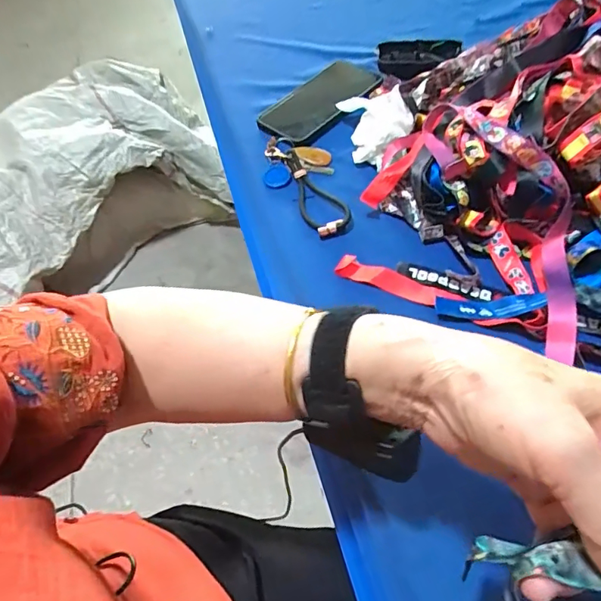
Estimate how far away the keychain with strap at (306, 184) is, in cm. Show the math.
Endpoints: (273, 136), (332, 236)
True size ≈ 12.8 cm
Size in the image = √((332 − 273)² + (236 − 136)²) = 116 px
Focal length ≈ 470 px
Depth = focal length × true size ÷ size in the image = 470 × 12.8 ÷ 116 = 51.9 cm
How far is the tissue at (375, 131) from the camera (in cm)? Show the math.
Endpoints: (357, 97), (379, 167)
True size ≈ 8.2 cm
Size in the image = √((379 − 357)² + (167 − 97)²) = 73 px
Depth = focal length × true size ÷ size in the image = 470 × 8.2 ÷ 73 = 52.8 cm
